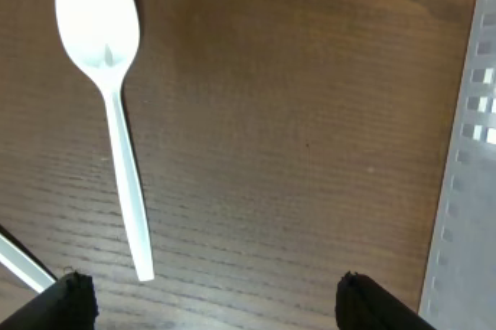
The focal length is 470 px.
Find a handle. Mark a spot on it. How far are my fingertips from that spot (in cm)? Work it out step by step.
Where the fingertips would meet: pixel (207, 299), depth ≈ 9.5 cm
Handle: pixel (126, 167), depth ≈ 23.9 cm
Forward = object depth − fingertip depth = 23.9 − 9.5 = 14.4 cm
Right of the fingertips ≈ -4.3 cm
Down from the fingertips ≈ -1.6 cm
Total distance = √(forward² + right² + down²) = √(14.4² + (-4.3)² + (-1.6)²) = 15.1 cm
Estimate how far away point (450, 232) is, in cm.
23.6
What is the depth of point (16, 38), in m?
0.23
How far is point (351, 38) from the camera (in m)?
0.24
